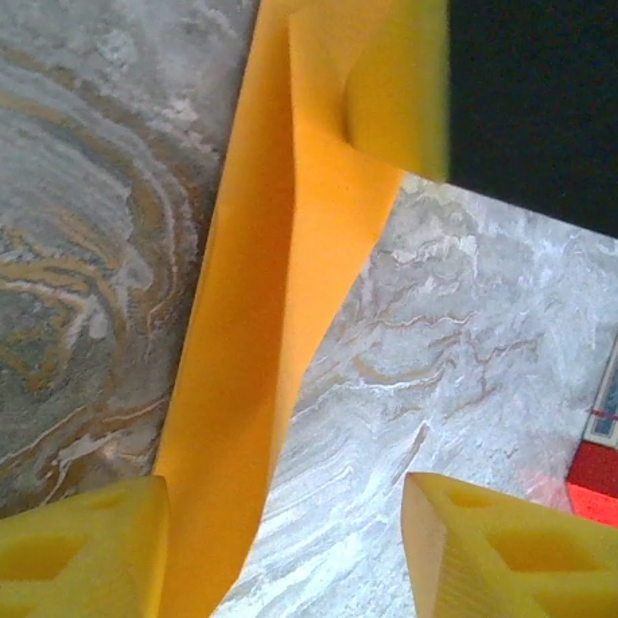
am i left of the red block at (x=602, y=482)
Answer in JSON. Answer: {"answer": true}
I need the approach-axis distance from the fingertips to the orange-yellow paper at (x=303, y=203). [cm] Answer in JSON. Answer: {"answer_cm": 5}
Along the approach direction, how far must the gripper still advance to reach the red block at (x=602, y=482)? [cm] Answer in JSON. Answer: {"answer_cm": 15}
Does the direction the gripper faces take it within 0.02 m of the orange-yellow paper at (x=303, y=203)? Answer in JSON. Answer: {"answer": false}
